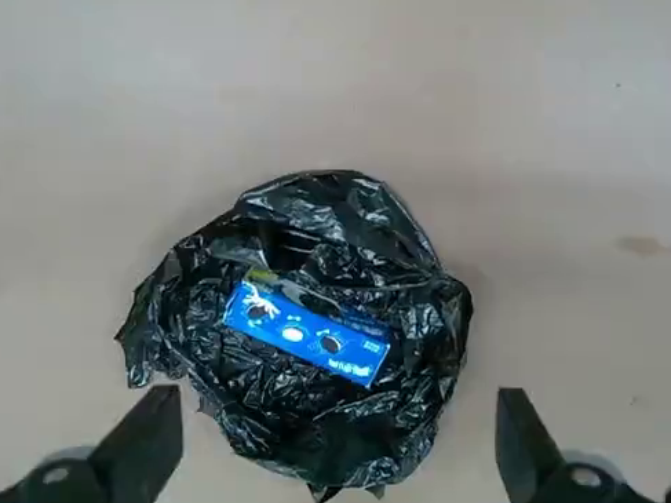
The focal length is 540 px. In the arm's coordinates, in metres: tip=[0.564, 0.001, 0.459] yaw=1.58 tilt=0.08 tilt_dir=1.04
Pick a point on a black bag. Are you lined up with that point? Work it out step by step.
Black bag: at (332, 232)
Going straight down, the gripper lands at: (341, 210)
Offset right in the picture ~ -0.009 m
Offset up in the picture ~ -0.019 m
Picture right, in the arm's axes = (cos(yaw), sin(yaw)) = (cos(1.58), sin(1.58)) = (-0.009, 1.000)
Picture up, in the arm's axes = (-sin(yaw), cos(yaw)) = (-1.000, -0.009)
Move = offset right * picture right + offset up * picture up = -0.009 * (-0.009, 1.000) + (-0.019) * (-1.000, -0.009) = (0.019, -0.009) m
New position = tip + move = (0.564, 0.001) + (0.019, -0.009) = (0.583, -0.008) m
Distance to move = sqrt(0.019**2 + (-0.009)**2) = 0.021 m
Lined up (within 0.02 m)? 0.021 >= 0.02, so no
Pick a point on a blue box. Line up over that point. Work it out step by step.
Blue box: at (259, 312)
Going straight down, the gripper lands at: (341, 210)
Offset right in the picture ~ -0.088 m
Offset up in the picture ~ -0.111 m
Picture right, in the arm's axes = (cos(yaw), sin(yaw)) = (cos(1.58), sin(1.58)) = (-0.009, 1.000)
Picture up, in the arm's axes = (-sin(yaw), cos(yaw)) = (-1.000, -0.009)
Move = offset right * picture right + offset up * picture up = -0.088 * (-0.009, 1.000) + (-0.111) * (-1.000, -0.009) = (0.112, -0.087) m
New position = tip + move = (0.564, 0.001) + (0.112, -0.087) = (0.676, -0.086) m
Distance to move = sqrt(0.112**2 + (-0.087)**2) = 0.142 m
Lined up already (within 0.02 m)? 0.142 >= 0.02, so no
